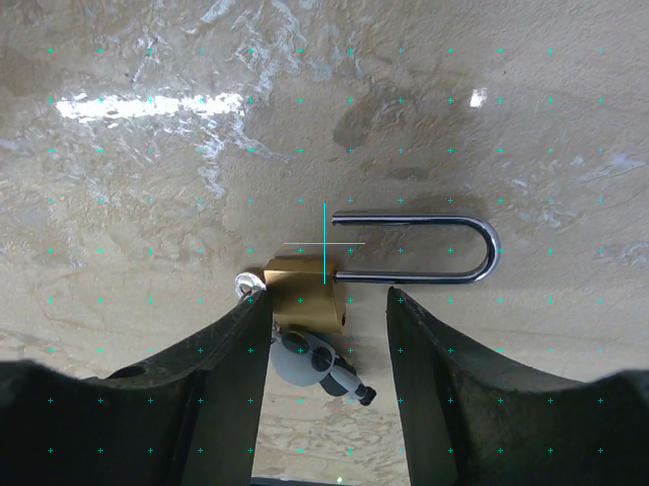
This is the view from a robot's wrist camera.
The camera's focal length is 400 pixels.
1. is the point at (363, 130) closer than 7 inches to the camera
yes
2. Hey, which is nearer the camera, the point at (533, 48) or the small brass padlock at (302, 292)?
point at (533, 48)
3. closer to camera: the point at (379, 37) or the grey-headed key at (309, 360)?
point at (379, 37)
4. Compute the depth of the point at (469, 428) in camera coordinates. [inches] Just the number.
2.4
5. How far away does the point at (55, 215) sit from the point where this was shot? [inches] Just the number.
5.9
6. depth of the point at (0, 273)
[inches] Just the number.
6.9
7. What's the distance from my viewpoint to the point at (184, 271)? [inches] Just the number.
6.3
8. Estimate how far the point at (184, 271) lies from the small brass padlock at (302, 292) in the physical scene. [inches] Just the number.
2.0
